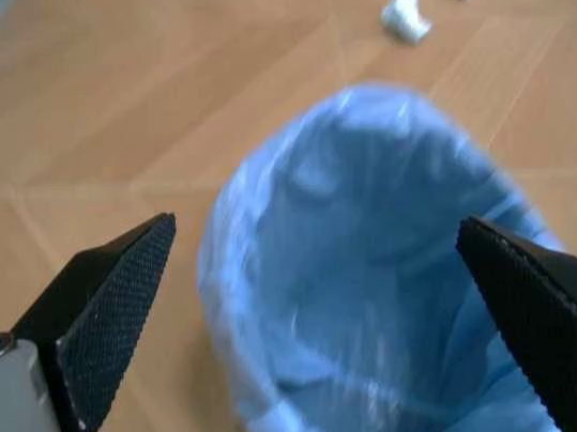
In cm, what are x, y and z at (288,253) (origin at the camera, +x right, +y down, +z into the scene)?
(0.0, 3.1, 37.7)

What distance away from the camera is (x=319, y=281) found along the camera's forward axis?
0.42 m

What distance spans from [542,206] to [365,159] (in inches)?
16.42

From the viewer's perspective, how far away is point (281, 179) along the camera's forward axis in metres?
0.30

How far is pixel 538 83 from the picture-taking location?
0.72 metres

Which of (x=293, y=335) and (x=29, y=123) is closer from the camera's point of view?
(x=293, y=335)

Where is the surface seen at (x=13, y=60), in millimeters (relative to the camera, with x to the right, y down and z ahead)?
(-575, -244, 715)

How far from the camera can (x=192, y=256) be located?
0.50 m

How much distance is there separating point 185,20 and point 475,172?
28.45 inches

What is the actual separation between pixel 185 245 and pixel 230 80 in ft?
1.01

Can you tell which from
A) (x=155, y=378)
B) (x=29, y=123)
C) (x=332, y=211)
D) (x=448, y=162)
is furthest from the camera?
(x=29, y=123)

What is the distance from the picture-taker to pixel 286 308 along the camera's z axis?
41.5cm

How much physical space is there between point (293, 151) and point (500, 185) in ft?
0.55

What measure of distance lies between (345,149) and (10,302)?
0.47 metres

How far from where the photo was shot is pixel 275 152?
279mm

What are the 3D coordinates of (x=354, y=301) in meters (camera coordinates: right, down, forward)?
(0.080, 0.077, 0.416)

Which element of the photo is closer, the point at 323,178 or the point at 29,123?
the point at 323,178

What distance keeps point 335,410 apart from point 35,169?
558 mm

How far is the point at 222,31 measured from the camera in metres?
0.78

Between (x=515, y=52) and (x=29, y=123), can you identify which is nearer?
(x=29, y=123)

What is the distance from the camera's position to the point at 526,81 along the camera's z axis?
2.377 feet

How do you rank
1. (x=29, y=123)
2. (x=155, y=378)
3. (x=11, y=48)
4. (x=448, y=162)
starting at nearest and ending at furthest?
(x=448, y=162) < (x=155, y=378) < (x=29, y=123) < (x=11, y=48)

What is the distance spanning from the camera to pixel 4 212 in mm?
529
